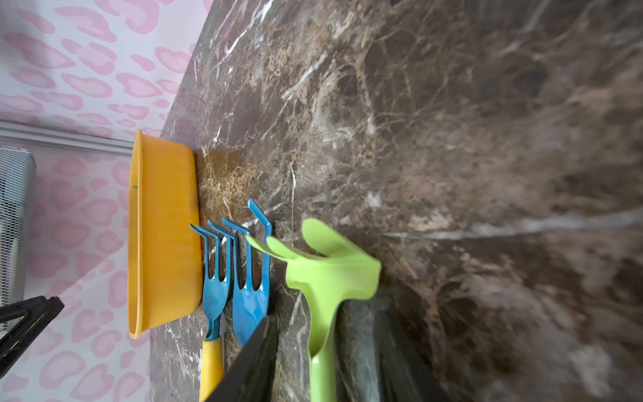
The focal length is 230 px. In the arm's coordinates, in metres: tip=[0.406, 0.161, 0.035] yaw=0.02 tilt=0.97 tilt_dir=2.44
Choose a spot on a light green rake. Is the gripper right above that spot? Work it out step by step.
Light green rake: at (331, 274)
Spot straight below the gripper: (362, 318)
Offset right in the image ≈ -0.016 m
Offset up in the image ≈ 0.017 m
Image right, in the arm's axes = (cos(yaw), sin(yaw)) = (cos(0.02), sin(0.02)) = (1.000, 0.020)
Image up, in the arm's axes = (-sin(yaw), cos(yaw)) = (-0.020, 1.000)
Move = offset right × image right + offset up × image up = -0.016 × (1.000, 0.020) + 0.017 × (-0.020, 1.000) = (-0.016, 0.017) m
Target = tip + move = (0.406, 0.161) + (-0.016, 0.017) = (0.390, 0.178) m
Length of the move = √((-0.016)² + 0.017²) = 0.023 m
Lined up (within 0.02 m)? 0.023 ≥ 0.02, so no
